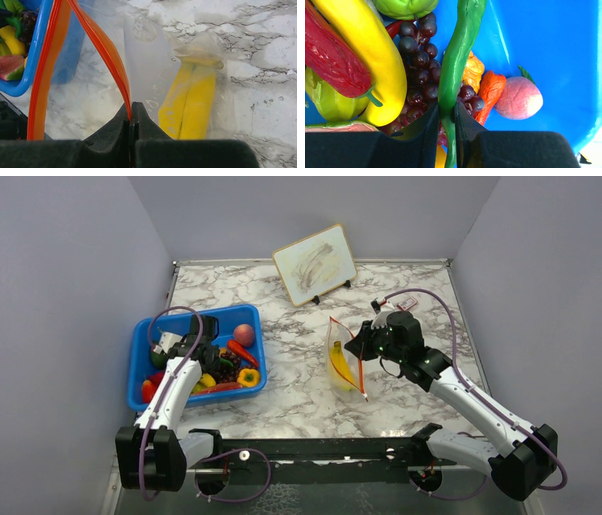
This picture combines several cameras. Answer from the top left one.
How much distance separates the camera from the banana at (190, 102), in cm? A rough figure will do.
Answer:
About 29 centimeters from the camera.
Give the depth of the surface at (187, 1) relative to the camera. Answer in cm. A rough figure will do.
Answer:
Somewhere near 34 centimeters.
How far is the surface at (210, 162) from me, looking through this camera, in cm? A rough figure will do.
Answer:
It's roughly 3 centimeters from the lens.
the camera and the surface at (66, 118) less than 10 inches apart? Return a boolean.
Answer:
false
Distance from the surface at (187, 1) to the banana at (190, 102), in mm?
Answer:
About 174 millimeters apart.
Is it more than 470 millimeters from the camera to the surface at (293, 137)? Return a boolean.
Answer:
false
